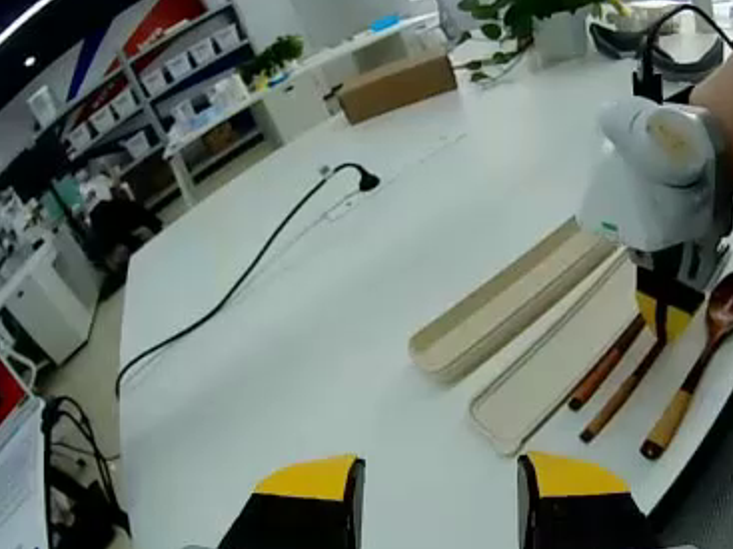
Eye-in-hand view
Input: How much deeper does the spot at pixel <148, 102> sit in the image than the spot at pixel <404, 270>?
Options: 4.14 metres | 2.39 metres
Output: 4.14 metres
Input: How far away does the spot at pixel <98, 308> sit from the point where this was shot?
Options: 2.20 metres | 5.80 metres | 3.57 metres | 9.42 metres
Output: 3.57 metres
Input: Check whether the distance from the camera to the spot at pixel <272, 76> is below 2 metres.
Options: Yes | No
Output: No
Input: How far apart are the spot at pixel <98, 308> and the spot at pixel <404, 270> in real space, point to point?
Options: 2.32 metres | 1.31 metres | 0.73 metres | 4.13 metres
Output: 4.13 metres
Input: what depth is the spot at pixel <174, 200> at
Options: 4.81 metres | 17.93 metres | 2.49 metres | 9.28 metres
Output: 4.81 metres
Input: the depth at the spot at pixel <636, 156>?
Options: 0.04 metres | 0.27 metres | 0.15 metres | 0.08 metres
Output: 0.15 metres
